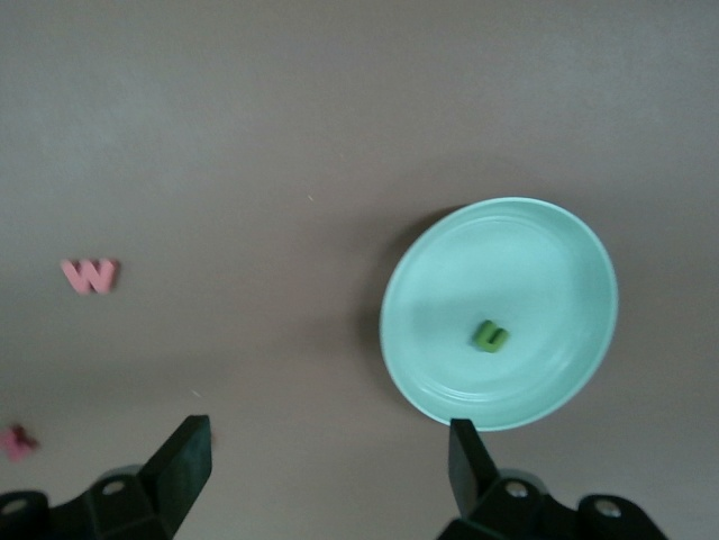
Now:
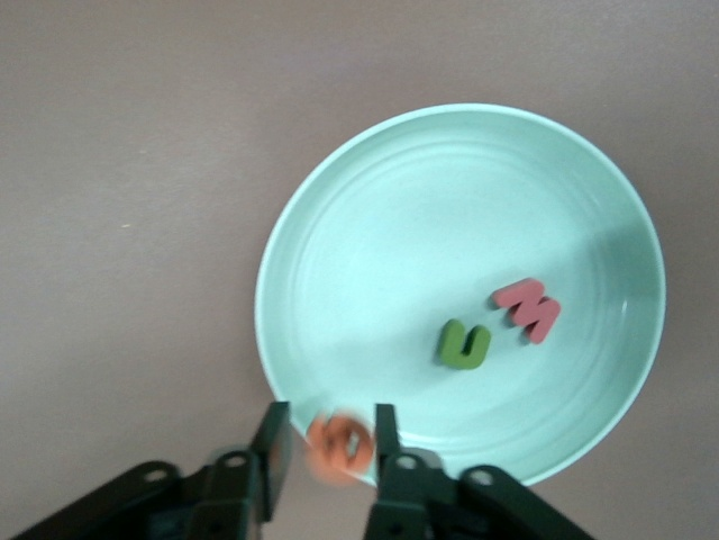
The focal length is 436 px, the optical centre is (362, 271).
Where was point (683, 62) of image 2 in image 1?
[655, 214]
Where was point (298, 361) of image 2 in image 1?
[393, 320]
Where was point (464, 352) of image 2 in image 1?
[489, 341]
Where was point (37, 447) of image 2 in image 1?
[182, 329]
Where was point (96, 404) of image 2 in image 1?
[237, 311]
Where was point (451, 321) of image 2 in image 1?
[487, 321]
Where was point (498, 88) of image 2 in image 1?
[559, 193]
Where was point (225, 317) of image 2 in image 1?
[350, 278]
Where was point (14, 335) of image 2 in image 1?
[198, 247]
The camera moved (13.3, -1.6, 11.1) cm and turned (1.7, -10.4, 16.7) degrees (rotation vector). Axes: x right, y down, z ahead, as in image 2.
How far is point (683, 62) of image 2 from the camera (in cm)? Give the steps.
Same point in image 1: (655, 214)
Lens distortion: small
Corrected for the turn = (655, 214) rotated by (-1.7, 10.4, -16.7) degrees = (750, 113)
Disparity in x = 750 - 683 = 67 px
Pixels from centre = 750 - 362 = 388 px
Depth = (focal length * move right - pixels from centre * move ahead) / disparity = (436 * 13.3 - 388 * 11.1) / 67 = (5798.8 - 4306.8) / 67 = 1492 / 67 = 22.3 cm
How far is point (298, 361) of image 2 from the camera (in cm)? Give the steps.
Same point in image 1: (393, 320)
Lens distortion: small
Corrected for the turn = (393, 320) rotated by (-1.7, 10.4, -16.7) degrees = (489, 312)
Disparity in x = 489 - 298 = 191 px
Pixels from centre = 489 - 362 = 127 px
Depth = (focal length * move right - pixels from centre * move ahead) / disparity = (436 * 13.3 - 127 * 11.1) / 191 = (5798.8 - 1409.7) / 191 = 4389.1 / 191 = 23.0 cm
